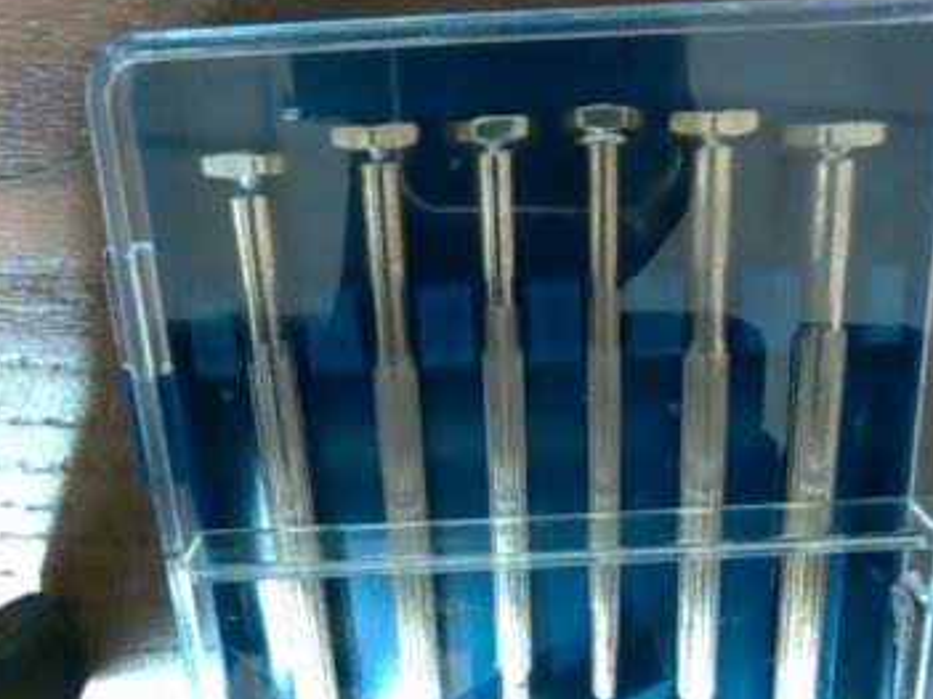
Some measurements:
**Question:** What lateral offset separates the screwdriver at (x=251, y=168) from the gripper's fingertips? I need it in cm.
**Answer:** 2.0 cm left

